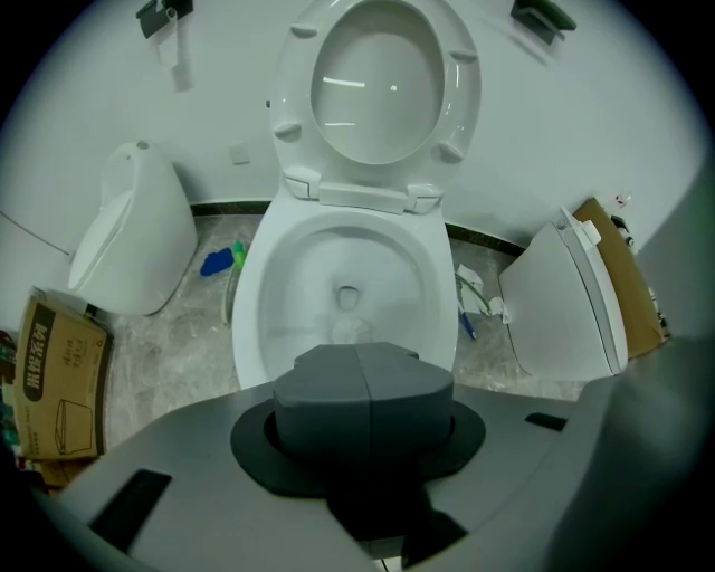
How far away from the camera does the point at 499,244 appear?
868 millimetres

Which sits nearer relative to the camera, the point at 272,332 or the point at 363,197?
the point at 272,332

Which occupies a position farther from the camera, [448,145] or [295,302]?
[295,302]

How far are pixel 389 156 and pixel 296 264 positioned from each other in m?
0.287

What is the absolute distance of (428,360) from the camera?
21.9 cm

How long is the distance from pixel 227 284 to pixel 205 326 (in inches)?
8.03

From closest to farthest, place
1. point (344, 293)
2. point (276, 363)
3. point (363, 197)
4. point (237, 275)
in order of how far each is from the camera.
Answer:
point (276, 363)
point (363, 197)
point (344, 293)
point (237, 275)

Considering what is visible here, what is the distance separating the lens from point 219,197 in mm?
707

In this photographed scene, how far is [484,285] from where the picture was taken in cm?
78.0

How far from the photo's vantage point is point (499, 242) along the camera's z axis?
861 mm

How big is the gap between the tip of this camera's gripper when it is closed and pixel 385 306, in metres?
0.321

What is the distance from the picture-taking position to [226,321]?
53.3 cm

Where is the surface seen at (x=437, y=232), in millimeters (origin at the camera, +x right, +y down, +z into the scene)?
(171, -119, 326)

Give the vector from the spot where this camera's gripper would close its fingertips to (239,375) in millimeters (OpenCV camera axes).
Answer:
(-152, 54, 59)

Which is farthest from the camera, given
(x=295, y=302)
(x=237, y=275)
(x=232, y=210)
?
(x=232, y=210)

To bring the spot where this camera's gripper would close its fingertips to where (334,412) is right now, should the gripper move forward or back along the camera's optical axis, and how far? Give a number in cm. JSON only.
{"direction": "back", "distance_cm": 5.2}

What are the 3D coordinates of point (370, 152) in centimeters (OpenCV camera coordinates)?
(2.6, -26.2, 27.0)

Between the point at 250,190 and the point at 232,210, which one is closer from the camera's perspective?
the point at 250,190

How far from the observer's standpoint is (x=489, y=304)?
717 mm

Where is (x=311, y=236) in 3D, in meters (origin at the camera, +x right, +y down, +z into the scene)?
(-0.097, -0.113, 0.345)

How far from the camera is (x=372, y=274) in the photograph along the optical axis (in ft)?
1.514

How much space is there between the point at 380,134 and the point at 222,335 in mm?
793

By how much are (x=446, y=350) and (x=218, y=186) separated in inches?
44.75

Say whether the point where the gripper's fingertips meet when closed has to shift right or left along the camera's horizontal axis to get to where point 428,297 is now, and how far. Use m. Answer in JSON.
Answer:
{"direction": "right", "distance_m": 0.118}

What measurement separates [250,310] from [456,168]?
42.7cm

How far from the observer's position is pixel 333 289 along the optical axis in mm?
490

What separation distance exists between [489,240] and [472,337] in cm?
64.6
